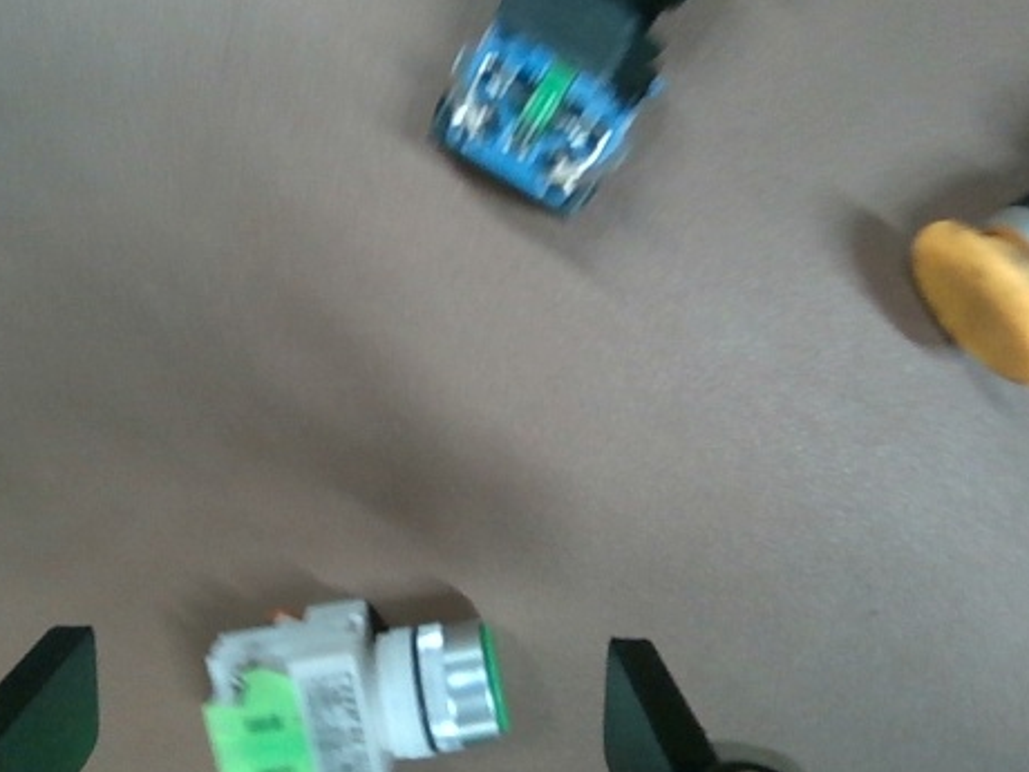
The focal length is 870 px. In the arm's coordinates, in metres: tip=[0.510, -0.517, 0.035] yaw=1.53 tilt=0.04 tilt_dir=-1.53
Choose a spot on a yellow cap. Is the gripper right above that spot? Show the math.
Yellow cap: pixel (989, 287)
Spot straight below the gripper: (362, 646)
Offset right in the picture: about 0.122 m
Offset up in the picture: about 0.073 m
Picture right, in the arm's axes = (cos(yaw), sin(yaw)) = (cos(1.53), sin(1.53)) = (0.041, 0.999)
Picture up, in the arm's axes = (-sin(yaw), cos(yaw)) = (-0.999, 0.041)
Move = offset right * picture right + offset up * picture up = 0.122 * (0.041, 0.999) + 0.073 * (-0.999, 0.041) = (-0.068, 0.125) m
Target = tip + move = (0.510, -0.517) + (-0.068, 0.125) = (0.442, -0.392) m
Length of the move = sqrt((-0.068)^2 + 0.125^2) = 0.142 m
Lined up (within 0.02 m)? 0.142 >= 0.02, so no
